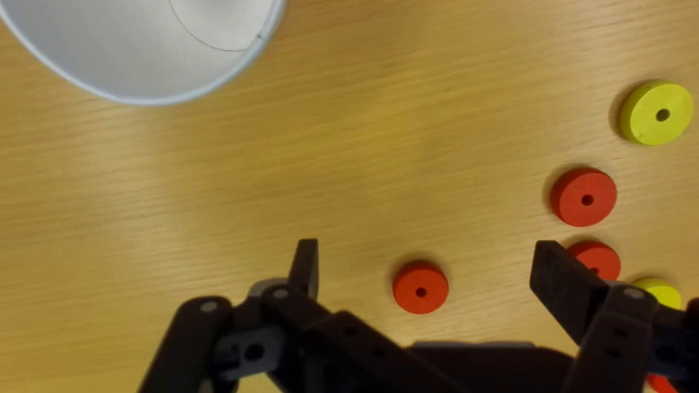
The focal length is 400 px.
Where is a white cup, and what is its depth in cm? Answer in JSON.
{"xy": [136, 82], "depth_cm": 13.6}
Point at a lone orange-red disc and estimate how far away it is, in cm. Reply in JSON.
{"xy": [420, 289], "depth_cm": 27.1}
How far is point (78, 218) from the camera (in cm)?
25.3
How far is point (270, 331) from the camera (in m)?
0.111
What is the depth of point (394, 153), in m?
0.243
